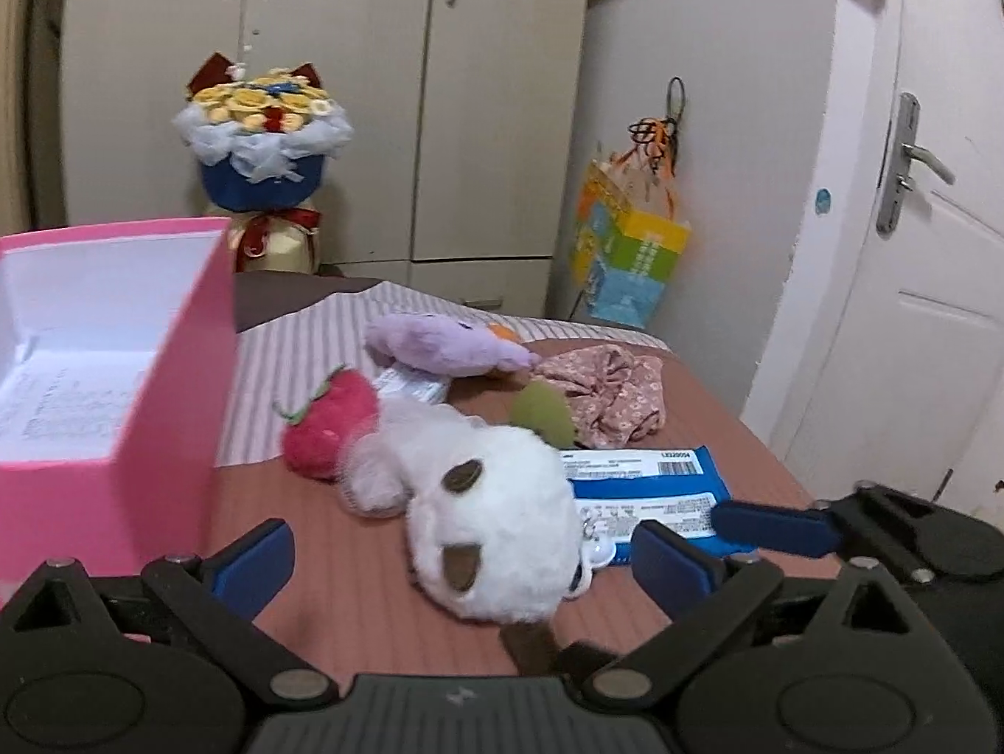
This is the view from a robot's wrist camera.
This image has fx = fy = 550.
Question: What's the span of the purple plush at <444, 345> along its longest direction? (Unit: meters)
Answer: 0.123

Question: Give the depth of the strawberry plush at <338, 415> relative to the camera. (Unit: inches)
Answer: 11.5

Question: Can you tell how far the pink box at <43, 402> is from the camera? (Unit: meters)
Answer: 0.322

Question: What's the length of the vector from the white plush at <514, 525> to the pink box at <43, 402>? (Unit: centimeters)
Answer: 34.9

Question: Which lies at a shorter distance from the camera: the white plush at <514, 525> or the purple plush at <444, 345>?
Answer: white plush

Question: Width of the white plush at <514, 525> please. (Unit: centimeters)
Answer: 7.8

